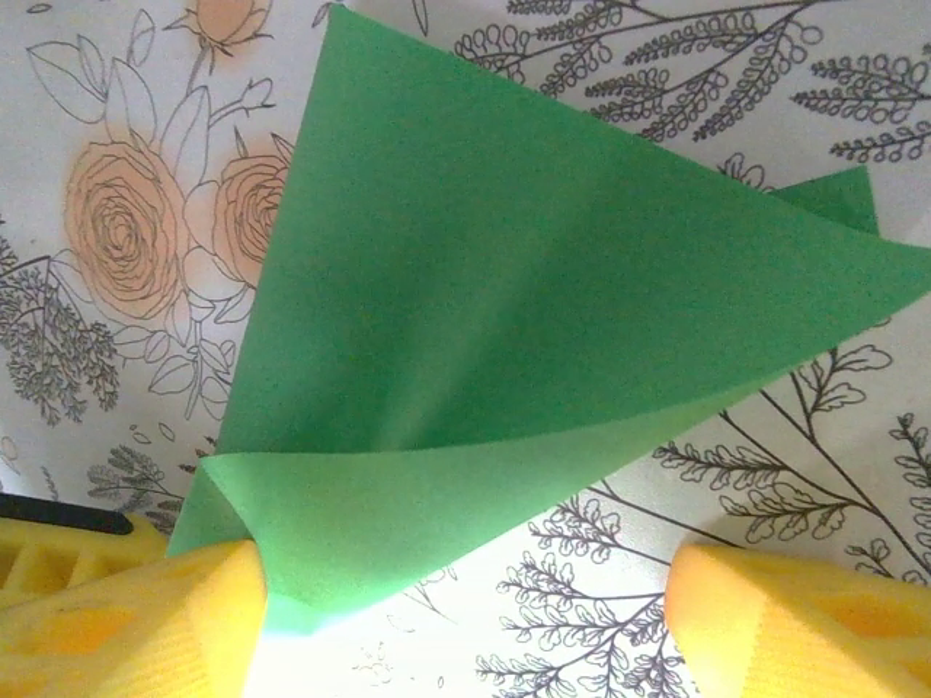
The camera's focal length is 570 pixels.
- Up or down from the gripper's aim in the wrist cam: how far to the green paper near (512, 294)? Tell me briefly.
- Looks like 4.3 cm up.
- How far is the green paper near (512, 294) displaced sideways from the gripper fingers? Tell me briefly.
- 0.5 cm right or so.
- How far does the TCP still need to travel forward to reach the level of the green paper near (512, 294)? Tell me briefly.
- Looks like 1.1 cm.
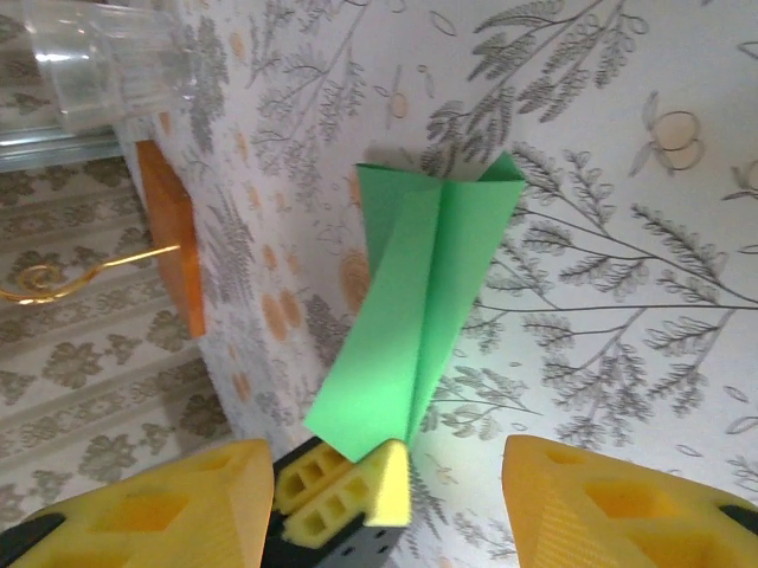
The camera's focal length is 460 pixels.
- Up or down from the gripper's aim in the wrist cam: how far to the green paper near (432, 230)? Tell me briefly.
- Looks like 2.2 cm up.
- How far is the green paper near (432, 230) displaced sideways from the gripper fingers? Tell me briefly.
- 1.6 cm right or so.
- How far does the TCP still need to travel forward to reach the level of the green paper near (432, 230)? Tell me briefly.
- Looks like 7.9 cm.
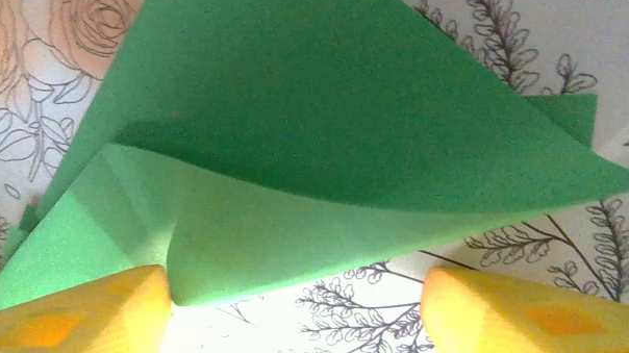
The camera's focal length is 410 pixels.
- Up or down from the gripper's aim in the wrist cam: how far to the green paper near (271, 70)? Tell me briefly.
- Looks like 4.8 cm up.
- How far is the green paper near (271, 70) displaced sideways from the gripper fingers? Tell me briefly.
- 0.7 cm left or so.
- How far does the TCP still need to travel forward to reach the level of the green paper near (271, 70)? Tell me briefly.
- Looks like 0.9 cm.
